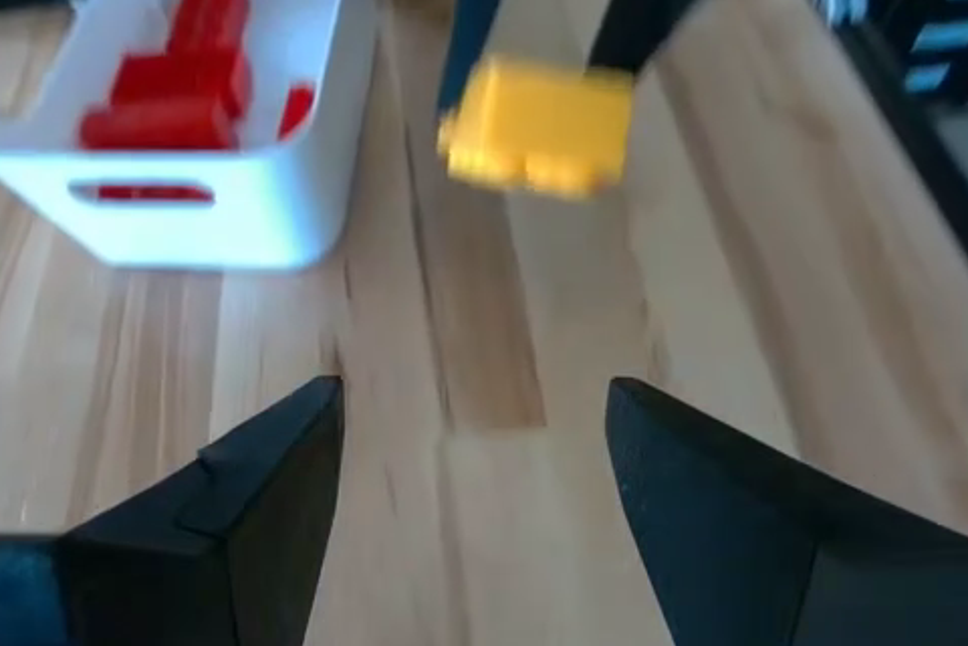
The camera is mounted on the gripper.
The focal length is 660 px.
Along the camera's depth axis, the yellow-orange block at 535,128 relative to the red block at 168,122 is closer.
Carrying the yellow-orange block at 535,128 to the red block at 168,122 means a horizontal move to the left in the frame.
